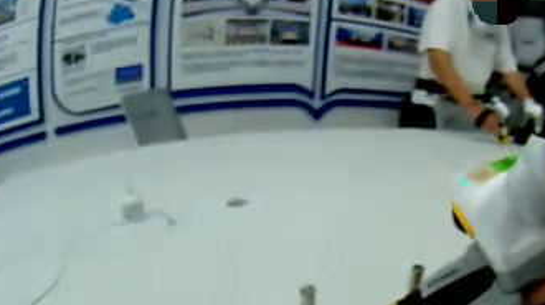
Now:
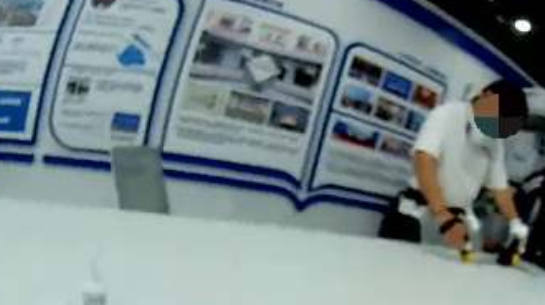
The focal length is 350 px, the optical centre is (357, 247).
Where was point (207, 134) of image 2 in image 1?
[211, 64]
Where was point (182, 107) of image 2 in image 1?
[181, 46]
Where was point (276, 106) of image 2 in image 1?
[275, 24]
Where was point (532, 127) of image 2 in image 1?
[536, 13]
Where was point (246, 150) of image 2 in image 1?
[254, 71]
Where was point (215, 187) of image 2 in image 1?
[229, 112]
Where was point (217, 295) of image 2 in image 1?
[244, 187]
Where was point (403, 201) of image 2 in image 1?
[415, 93]
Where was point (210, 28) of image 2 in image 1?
out of view
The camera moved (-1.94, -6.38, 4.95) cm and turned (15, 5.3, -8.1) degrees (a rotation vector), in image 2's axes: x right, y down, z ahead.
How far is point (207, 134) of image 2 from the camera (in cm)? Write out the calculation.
Same point in image 1: (211, 64)
Lens distortion: too large to triangulate
Depth ≈ 189.7 cm
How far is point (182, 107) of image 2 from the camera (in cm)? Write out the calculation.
Same point in image 1: (181, 46)
Lens distortion: too large to triangulate
Depth ≈ 175.9 cm
